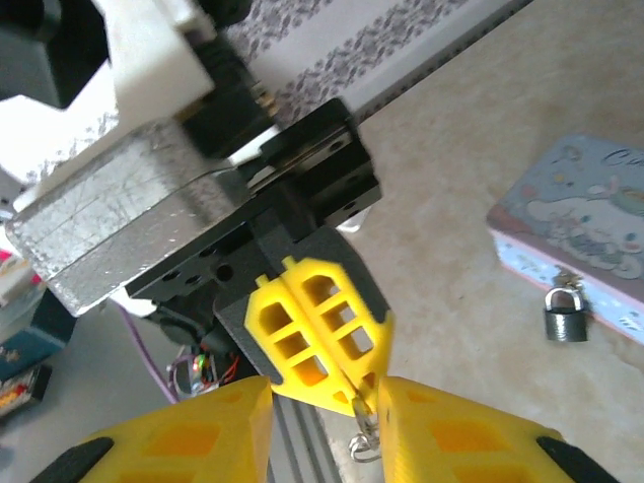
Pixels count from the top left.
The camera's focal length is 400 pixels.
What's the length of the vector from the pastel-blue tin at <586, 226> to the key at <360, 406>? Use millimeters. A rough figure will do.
285 mm
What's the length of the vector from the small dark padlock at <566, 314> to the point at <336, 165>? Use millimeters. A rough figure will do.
287 mm
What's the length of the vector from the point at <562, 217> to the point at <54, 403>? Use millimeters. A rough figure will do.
778 mm
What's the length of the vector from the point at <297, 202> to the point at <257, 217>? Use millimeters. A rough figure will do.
15 mm
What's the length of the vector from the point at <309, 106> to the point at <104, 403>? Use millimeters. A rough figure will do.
586 mm
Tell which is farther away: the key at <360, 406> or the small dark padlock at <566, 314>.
The small dark padlock
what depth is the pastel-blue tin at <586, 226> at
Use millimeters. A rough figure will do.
324 mm
